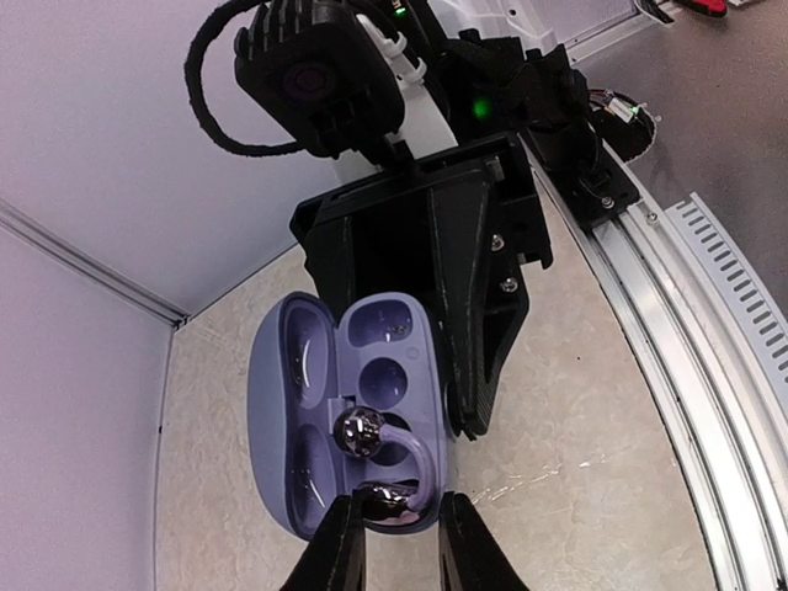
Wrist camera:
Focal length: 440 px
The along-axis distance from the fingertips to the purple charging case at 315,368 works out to 1.1 inches.
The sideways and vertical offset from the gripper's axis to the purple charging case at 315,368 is 0.9 inches left and 0.8 inches up.
